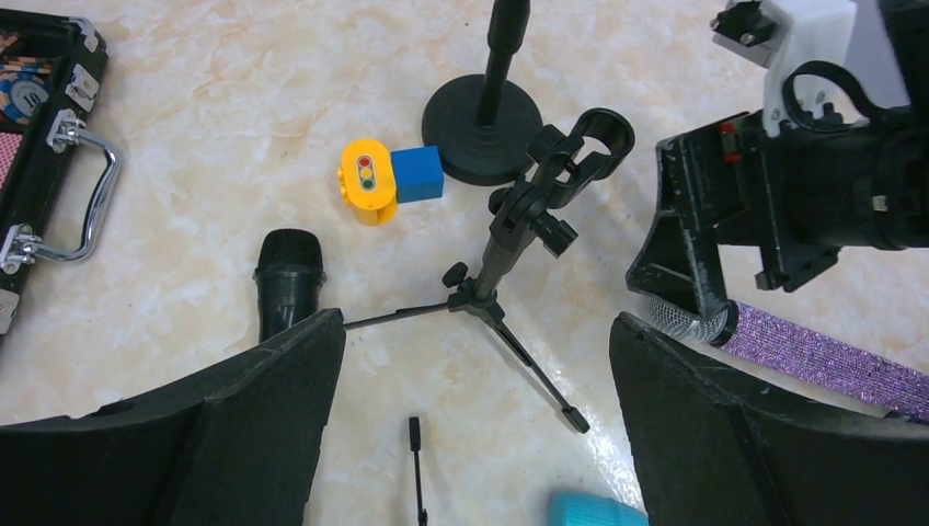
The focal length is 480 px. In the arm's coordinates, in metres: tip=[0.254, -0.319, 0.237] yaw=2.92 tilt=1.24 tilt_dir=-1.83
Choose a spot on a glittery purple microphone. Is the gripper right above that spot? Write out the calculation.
Glittery purple microphone: at (749, 333)
Where the gripper would land: (436, 396)
Error right in the picture: about 0.236 m
Error up in the picture: about 0.045 m
Picture right, in the arm's axes = (cos(yaw), sin(yaw)) = (cos(2.92), sin(2.92)) = (-0.976, 0.220)
Picture up, in the arm's axes = (-sin(yaw), cos(yaw)) = (-0.220, -0.976)
Move = error right * picture right + error up * picture up = 0.236 * (-0.976, 0.220) + 0.045 * (-0.220, -0.976) = (-0.240, 0.008) m
Target = tip + move = (0.254, -0.319) + (-0.240, 0.008) = (0.014, -0.311) m
Distance to move = sqrt((-0.240)^2 + 0.008^2) = 0.240 m
Lined up (within 0.02 m)? 0.240 >= 0.02, so no
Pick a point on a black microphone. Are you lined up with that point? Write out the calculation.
Black microphone: at (288, 273)
Where the gripper would land: (436, 396)
Error right in the picture: about -0.106 m
Error up in the picture: about 0.075 m
Picture right, in the arm's axes = (cos(yaw), sin(yaw)) = (cos(2.92), sin(2.92)) = (-0.976, 0.220)
Picture up, in the arm's axes = (-sin(yaw), cos(yaw)) = (-0.220, -0.976)
Move = error right * picture right + error up * picture up = -0.106 * (-0.976, 0.220) + 0.075 * (-0.220, -0.976) = (0.087, -0.097) m
Target = tip + move = (0.254, -0.319) + (0.087, -0.097) = (0.341, -0.416) m
Distance to move = sqrt(0.087^2 + (-0.097)^2) = 0.130 m
Lined up (within 0.02 m)? 0.130 >= 0.02, so no
